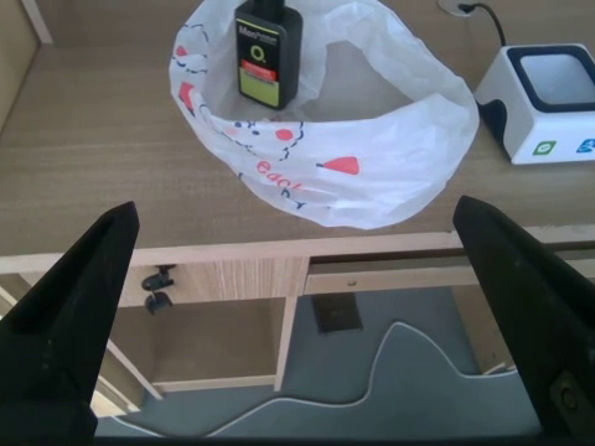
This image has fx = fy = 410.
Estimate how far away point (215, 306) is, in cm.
95.0
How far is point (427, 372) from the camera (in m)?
1.019
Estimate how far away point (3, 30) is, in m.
0.448
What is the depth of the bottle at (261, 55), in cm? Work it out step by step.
True span ~ 6.5 cm
Opposite edges: (237, 55), (299, 55)
Span in the image = 299 - 237 = 62 px
Depth = focal length * true span / span in the image = 410 * 6.5 / 62 = 43.0 cm
